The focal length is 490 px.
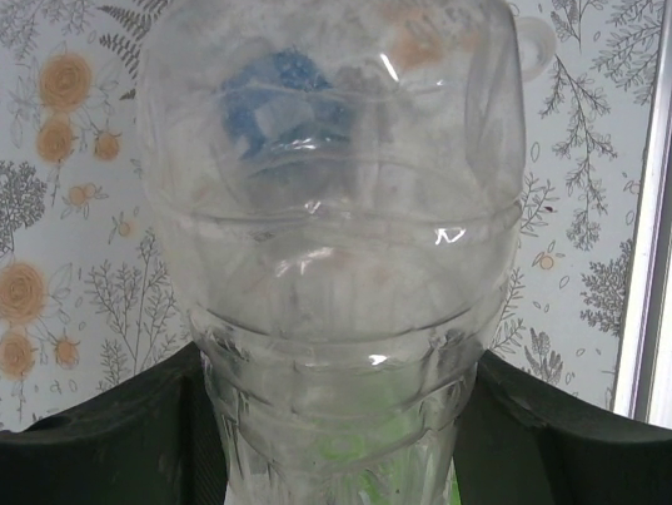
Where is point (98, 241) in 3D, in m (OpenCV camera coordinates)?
(-0.158, -0.007, 0.324)

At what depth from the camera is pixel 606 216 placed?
0.908 feet

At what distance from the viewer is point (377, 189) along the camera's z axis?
29.1 centimetres

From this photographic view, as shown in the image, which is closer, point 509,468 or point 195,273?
point 509,468

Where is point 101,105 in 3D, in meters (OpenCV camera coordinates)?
(-0.158, -0.099, 0.332)

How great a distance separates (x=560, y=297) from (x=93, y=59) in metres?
0.34

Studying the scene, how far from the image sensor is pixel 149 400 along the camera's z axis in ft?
0.28

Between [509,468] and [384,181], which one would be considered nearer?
[509,468]

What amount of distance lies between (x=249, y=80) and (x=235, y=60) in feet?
0.05

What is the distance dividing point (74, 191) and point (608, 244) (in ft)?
1.10

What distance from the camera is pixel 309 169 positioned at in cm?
28.5

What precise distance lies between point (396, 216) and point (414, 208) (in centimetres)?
1.2

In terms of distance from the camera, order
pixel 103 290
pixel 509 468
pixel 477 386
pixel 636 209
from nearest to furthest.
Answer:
pixel 509 468
pixel 477 386
pixel 636 209
pixel 103 290

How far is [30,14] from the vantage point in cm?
34.7

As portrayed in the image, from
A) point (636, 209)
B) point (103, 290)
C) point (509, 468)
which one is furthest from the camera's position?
point (103, 290)

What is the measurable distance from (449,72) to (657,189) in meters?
0.14

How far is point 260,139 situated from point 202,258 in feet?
0.25

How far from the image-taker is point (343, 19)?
0.29 m

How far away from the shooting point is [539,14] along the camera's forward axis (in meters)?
0.29

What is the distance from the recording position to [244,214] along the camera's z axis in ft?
0.91

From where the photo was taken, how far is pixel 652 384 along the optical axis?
0.27 metres

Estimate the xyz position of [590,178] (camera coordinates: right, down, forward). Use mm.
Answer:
(145, -42, 280)

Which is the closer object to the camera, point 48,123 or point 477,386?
point 477,386
